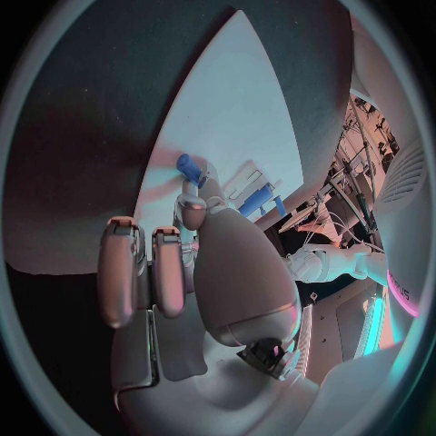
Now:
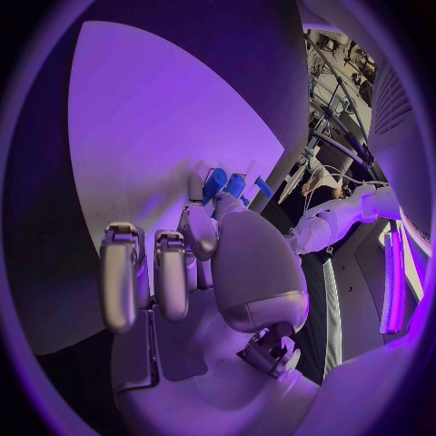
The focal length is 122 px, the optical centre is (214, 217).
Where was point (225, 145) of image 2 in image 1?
[270, 158]
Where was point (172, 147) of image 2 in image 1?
[242, 138]
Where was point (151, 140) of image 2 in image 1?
[235, 124]
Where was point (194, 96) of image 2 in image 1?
[270, 114]
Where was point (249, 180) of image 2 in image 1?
[274, 194]
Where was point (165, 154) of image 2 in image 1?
[236, 141]
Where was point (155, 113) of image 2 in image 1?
[247, 109]
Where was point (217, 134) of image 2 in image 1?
[269, 147]
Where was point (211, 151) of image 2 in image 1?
[261, 156]
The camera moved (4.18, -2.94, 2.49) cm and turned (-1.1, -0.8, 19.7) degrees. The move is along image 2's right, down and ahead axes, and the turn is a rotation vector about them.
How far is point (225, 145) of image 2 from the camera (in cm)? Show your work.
In image 1: (270, 158)
Lens distortion: too large to triangulate
Depth ≈ 13.2 cm
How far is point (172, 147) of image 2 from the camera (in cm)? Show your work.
In image 1: (242, 138)
Lens distortion: too large to triangulate
Depth ≈ 9.1 cm
